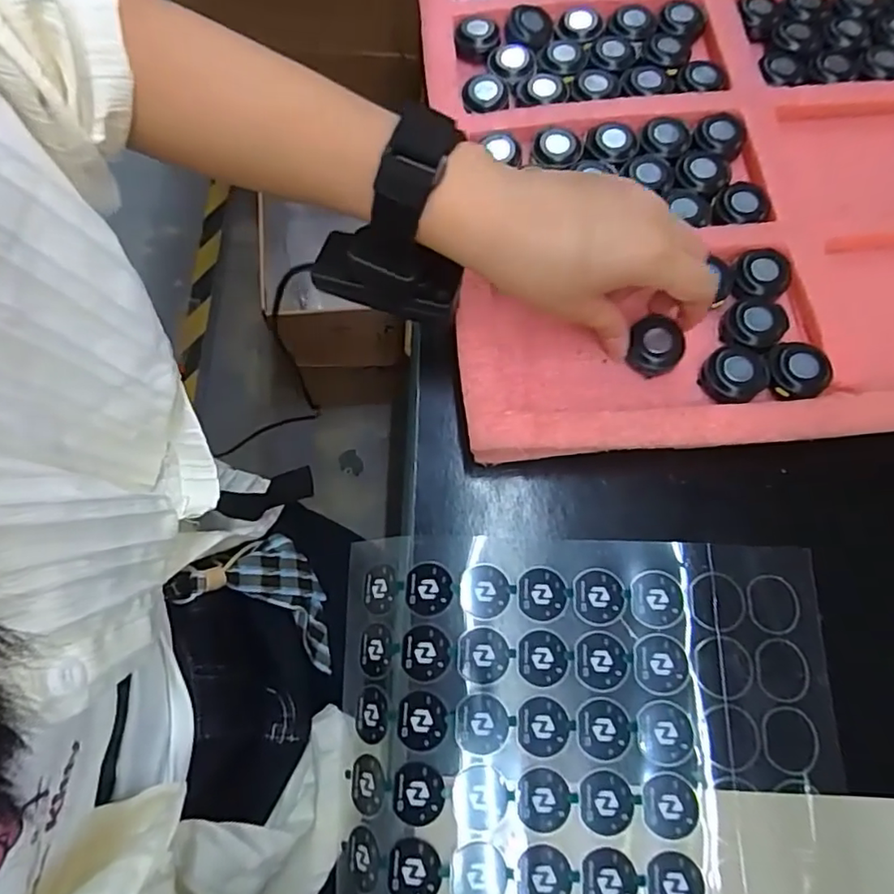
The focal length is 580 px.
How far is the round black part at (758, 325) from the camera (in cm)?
30.0
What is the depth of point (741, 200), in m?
0.318
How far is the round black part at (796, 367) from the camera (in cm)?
29.2
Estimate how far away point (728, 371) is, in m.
0.289
